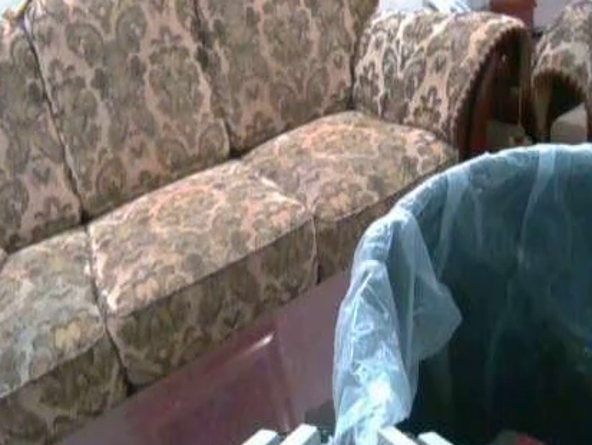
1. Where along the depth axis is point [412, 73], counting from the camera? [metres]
1.63 meters
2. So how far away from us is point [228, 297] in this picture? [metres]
1.18 meters
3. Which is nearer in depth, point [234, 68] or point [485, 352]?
Point [485, 352]
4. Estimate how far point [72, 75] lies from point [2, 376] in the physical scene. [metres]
0.80 meters
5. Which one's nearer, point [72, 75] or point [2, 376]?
Point [2, 376]
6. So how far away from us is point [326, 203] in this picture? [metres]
1.32 meters
